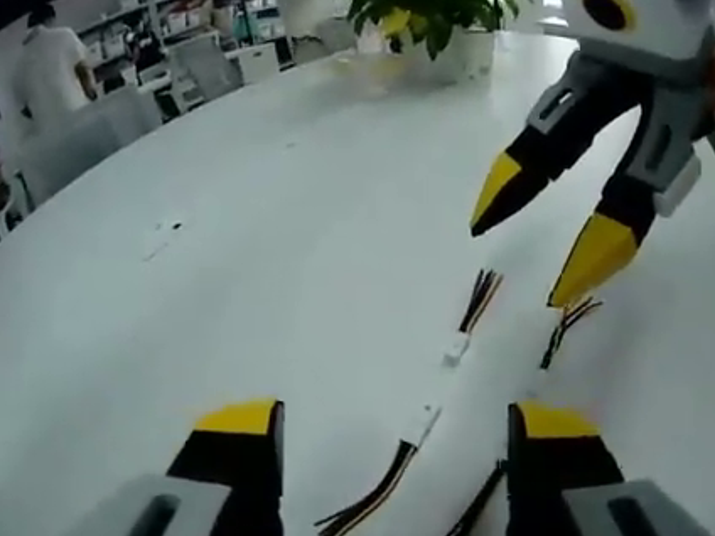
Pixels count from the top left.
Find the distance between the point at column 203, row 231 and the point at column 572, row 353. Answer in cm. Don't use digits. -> thirty-five centimetres
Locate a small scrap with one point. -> column 171, row 230
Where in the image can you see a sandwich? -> not found
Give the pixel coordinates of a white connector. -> column 452, row 351
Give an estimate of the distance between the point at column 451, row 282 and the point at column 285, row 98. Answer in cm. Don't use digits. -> sixty-seven centimetres
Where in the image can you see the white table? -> column 253, row 260
